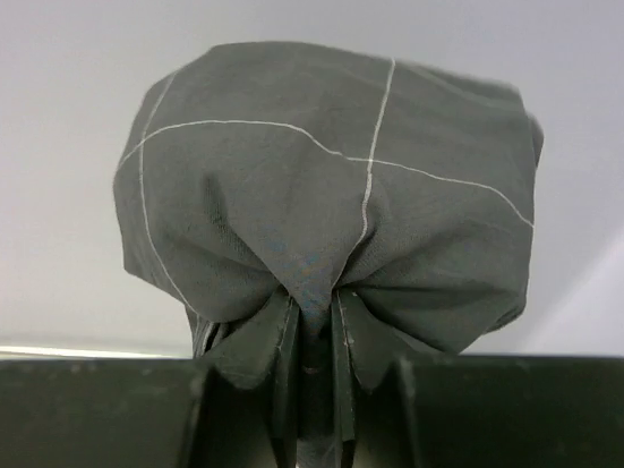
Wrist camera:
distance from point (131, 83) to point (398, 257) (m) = 0.27
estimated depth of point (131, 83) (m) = 0.31
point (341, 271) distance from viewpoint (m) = 0.11
